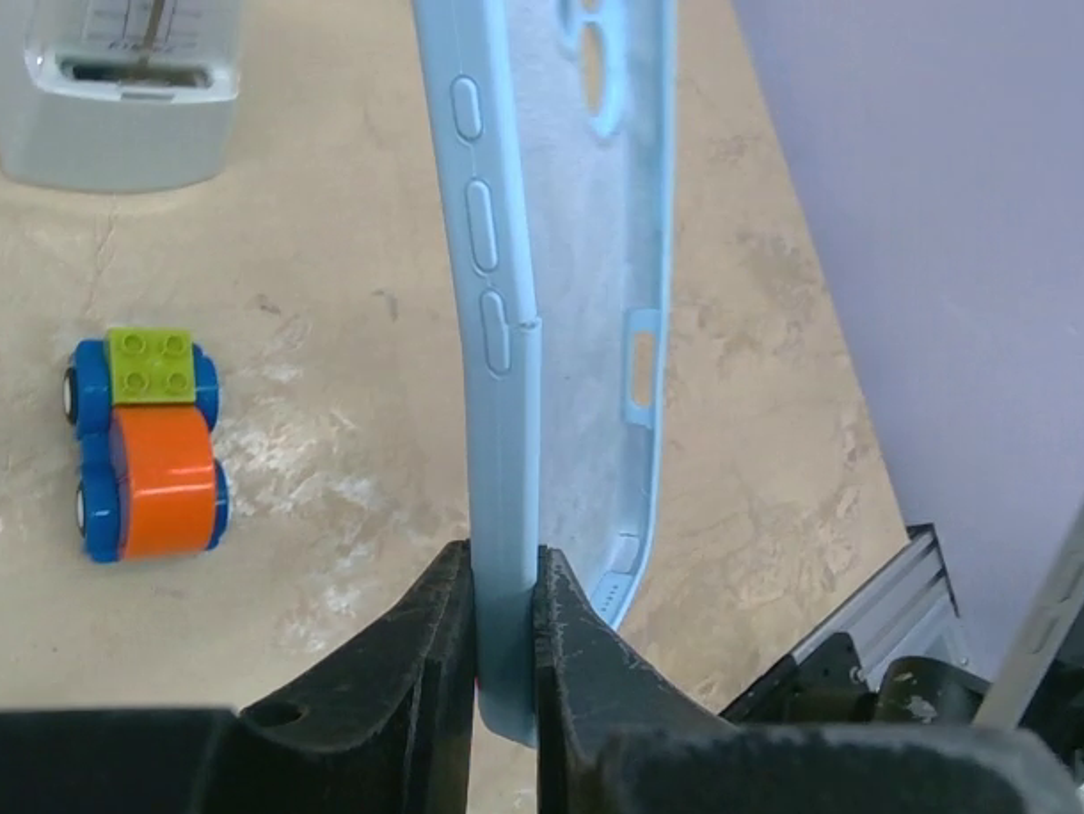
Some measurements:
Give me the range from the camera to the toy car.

31.1 cm

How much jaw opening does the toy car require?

5.4 cm

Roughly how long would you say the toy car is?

9.4 cm

